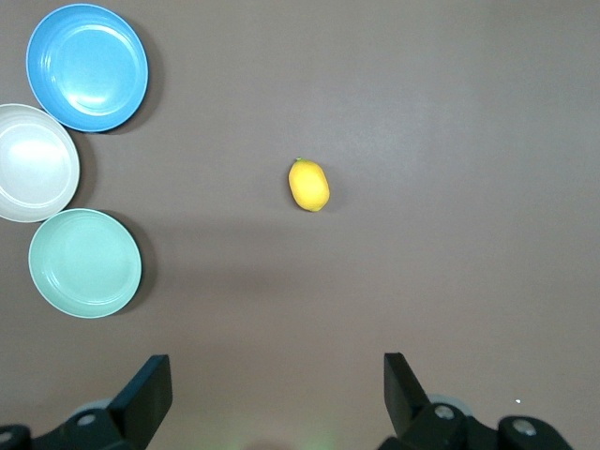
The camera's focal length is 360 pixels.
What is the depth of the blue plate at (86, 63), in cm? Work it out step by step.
True size ≈ 19.6 cm
Edges: (45, 109), (128, 25)
Size in pixels = √((128 − 45)² + (109 − 25)²) = 118 px
Distance from the camera = focal length × true size ÷ size in pixels = 360 × 19.6 ÷ 118 = 59.8 cm
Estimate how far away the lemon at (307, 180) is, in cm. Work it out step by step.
True size ≈ 8.9 cm
Edges: (299, 157), (317, 210)
Size in pixels = √((317 − 299)² + (210 − 157)²) = 56 px
Distance from the camera = focal length × true size ÷ size in pixels = 360 × 8.9 ÷ 56 = 57.2 cm
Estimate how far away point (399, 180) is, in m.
0.631
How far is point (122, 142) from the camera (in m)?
0.627
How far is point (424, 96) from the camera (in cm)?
61.0
